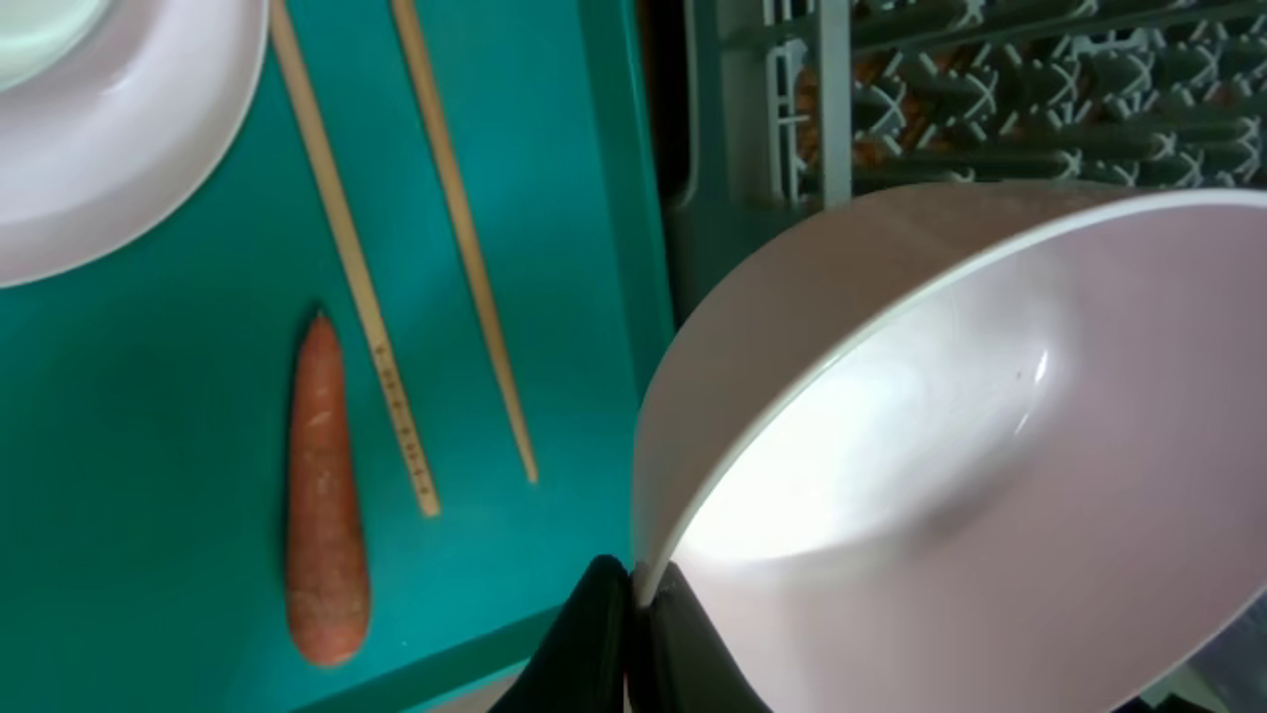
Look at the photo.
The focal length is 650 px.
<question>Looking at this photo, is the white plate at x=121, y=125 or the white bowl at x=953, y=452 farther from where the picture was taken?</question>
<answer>The white plate</answer>
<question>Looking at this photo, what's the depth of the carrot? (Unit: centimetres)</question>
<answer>22.9 cm</answer>
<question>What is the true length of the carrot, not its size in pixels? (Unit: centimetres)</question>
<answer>12.7 cm</answer>
